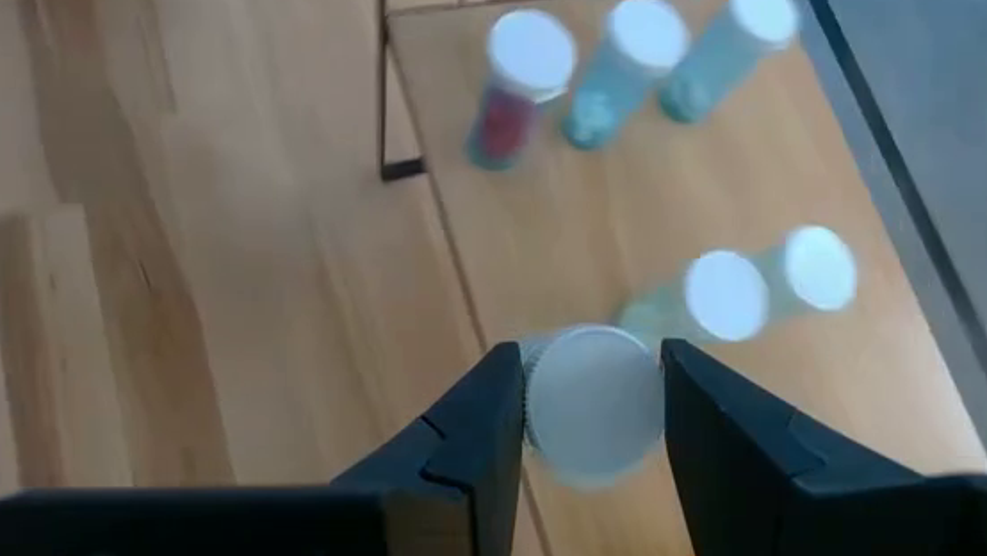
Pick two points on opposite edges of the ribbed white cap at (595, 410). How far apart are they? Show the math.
Real size: about 2.7 cm
Edge pixels: (595, 327), (595, 487)
Size in the image = 487 - 327 = 160 px
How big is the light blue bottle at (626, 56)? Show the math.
Real size: about 6.1 cm
Edge pixels: (565, 130), (671, 5)
Size in the image = sqrt((671 - 565)^2 + (130 - 5)^2) = 164 px
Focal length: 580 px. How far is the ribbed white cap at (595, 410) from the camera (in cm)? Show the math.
Distance = focal length * real size / size in the image = 580 * 2.7 / 160 = 9.8 cm
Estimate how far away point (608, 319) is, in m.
0.218
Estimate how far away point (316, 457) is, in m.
0.309
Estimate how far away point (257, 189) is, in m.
0.339
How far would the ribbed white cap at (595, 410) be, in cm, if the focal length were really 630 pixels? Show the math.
Distance = focal length * real size / size in the image = 630 * 2.7 / 160 = 10.6 cm
